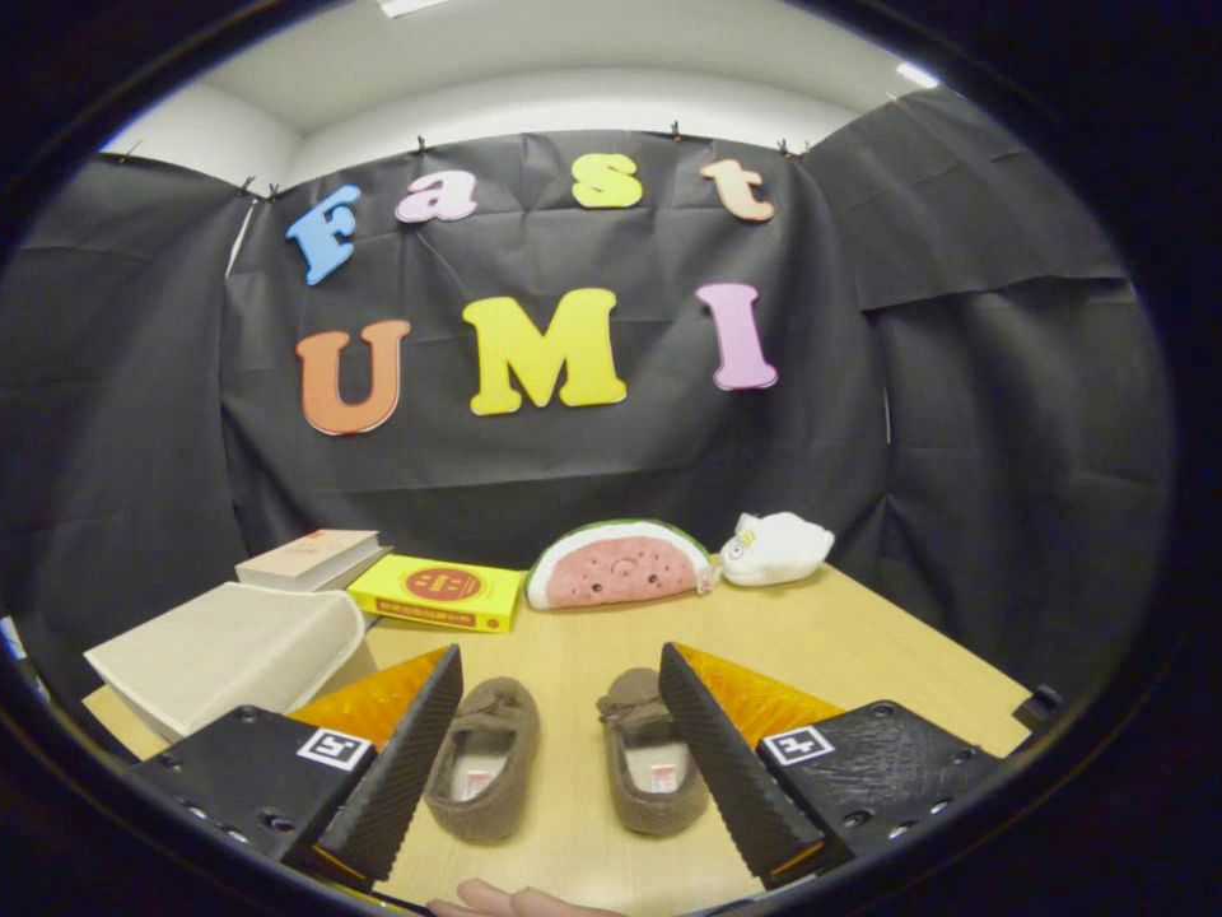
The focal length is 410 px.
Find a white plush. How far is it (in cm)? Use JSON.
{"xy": [773, 548], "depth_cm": 59.9}
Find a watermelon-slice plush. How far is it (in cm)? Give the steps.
Pixel: (616, 563)
Opposite edges: (531, 571), (710, 554)
Apparent size = sqrt((710 - 531)**2 + (571 - 554)**2) = 180 px
Real size ~ 28.6 cm
Depth = focal length * real size / apparent size = 410 * 28.6 / 180 = 65.1 cm
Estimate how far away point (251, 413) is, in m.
0.893
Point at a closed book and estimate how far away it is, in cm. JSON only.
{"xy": [309, 558], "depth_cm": 57.8}
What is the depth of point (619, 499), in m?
0.919
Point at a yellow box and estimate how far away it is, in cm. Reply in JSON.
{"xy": [441, 592], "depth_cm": 57.5}
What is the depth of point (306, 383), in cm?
91.8
